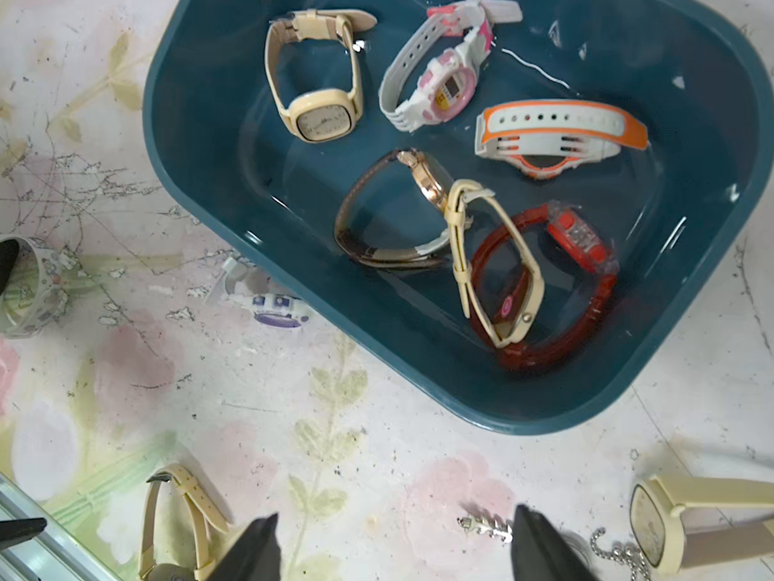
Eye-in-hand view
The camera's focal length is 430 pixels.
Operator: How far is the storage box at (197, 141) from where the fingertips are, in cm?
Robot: I'd put it at 21.0 cm.
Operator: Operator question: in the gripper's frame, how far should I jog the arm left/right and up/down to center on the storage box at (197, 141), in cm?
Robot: It's 10.5 cm left and 5.6 cm up in the gripper's frame.
